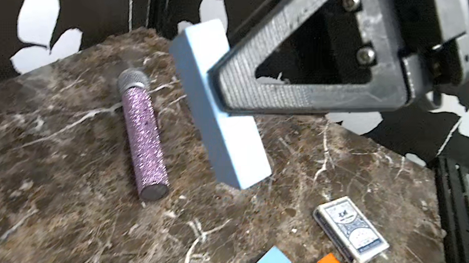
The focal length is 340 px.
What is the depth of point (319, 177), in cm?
56.9
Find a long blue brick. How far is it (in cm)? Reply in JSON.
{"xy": [234, 147], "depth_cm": 12.6}
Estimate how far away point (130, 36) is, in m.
0.723
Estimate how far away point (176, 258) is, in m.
0.381
